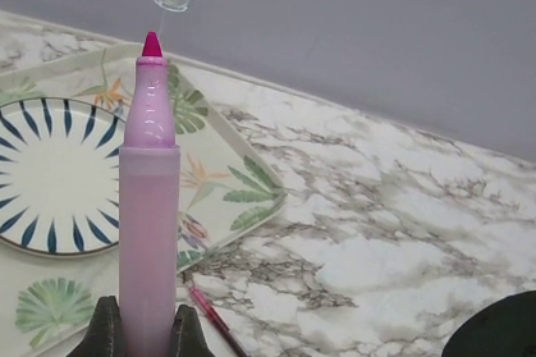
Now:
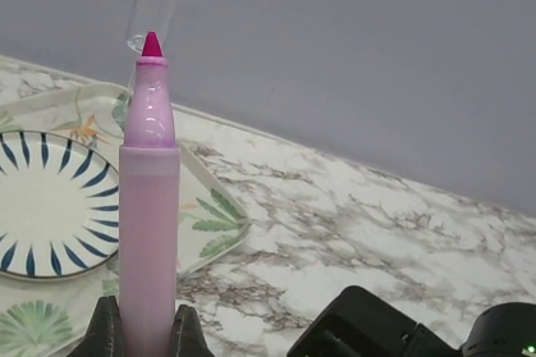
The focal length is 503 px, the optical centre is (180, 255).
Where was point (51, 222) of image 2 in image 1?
[74, 194]
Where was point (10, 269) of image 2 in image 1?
[31, 245]
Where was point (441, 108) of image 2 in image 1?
[505, 61]
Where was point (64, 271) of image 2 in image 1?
[87, 247]
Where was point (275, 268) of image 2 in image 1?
[312, 241]
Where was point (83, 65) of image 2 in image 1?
[110, 24]
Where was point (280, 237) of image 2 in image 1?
[318, 208]
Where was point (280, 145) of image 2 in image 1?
[321, 106]
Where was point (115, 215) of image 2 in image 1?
hidden
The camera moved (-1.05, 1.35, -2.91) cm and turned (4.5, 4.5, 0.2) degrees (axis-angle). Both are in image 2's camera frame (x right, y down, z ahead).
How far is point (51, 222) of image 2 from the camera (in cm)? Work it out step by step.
Match in image 1: (74, 194)
Lens distortion: small
Without the rotation = (74, 194) rotated by (-4.5, -4.5, -0.2) degrees = (33, 233)
Parallax in x = 33 - 51 = -18 px
Pixels from centre = 33 - 180 = -147 px
Depth = (focal length · move right - pixels from centre · move ahead) / parallax = (503 · (-1.05) - (-147) · (-2.91)) / (-18) = (-528.15 - 427.77) / (-18) = -955.92 / (-18) = 53.1 cm
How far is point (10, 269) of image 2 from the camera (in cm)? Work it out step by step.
Match in image 1: (31, 245)
Lens distortion: small
Without the rotation = (31, 245) rotated by (-4.5, -4.5, -0.2) degrees = (-13, 285)
Parallax in x = -13 - 10 = -23 px
Pixels from centre = -13 - 180 = -193 px
Depth = (focal length · move right - pixels from centre · move ahead) / parallax = (503 · (-1.05) - (-193) · (-2.91)) / (-23) = (-528.15 - 561.63) / (-23) = -1089.78 / (-23) = 47.4 cm
